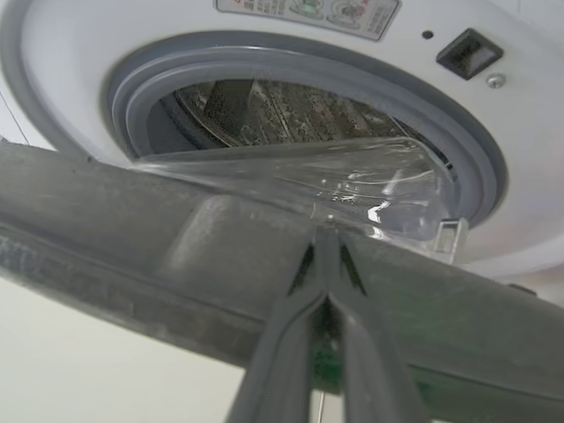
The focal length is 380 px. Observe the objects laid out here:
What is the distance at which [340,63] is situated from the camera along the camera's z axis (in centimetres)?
20.7

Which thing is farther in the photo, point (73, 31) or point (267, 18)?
point (73, 31)

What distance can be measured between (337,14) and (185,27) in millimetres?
86

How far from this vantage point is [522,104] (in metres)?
0.19

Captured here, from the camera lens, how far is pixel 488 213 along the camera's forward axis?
1.035 ft

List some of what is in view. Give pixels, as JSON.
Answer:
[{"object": "washing machine door", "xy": [100, 252]}]

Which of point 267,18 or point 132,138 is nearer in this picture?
point 267,18

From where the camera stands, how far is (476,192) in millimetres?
279

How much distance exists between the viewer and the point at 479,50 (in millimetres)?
170

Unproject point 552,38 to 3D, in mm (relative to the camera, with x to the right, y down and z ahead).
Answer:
(107, -69, 140)

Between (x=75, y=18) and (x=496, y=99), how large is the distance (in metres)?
0.24

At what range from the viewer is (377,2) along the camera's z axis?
0.16 meters

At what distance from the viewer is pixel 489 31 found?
0.521 feet

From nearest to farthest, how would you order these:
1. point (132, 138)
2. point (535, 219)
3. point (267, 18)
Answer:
point (267, 18), point (535, 219), point (132, 138)

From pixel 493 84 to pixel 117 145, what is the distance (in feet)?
1.07

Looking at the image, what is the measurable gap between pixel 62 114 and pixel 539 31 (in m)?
0.35

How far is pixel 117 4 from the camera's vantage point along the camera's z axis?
207 millimetres

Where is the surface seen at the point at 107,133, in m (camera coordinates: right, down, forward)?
(-0.157, -0.071, 0.359)
